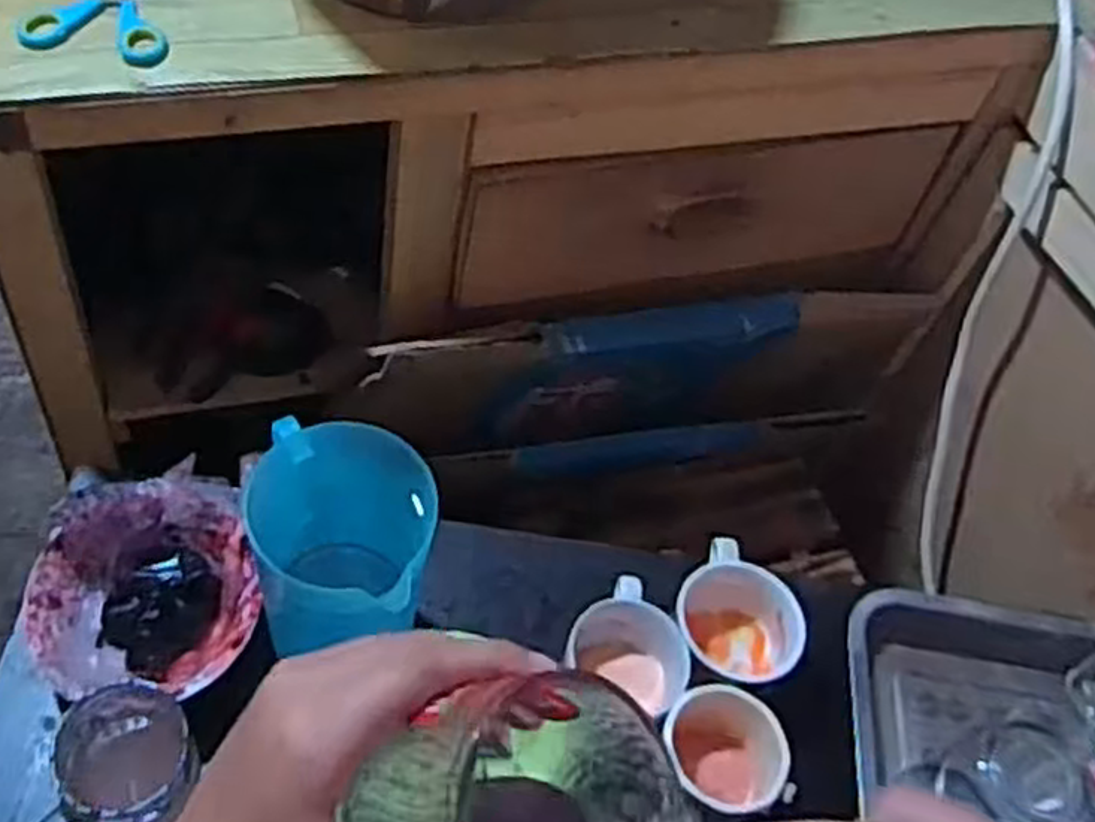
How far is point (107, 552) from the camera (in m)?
0.71
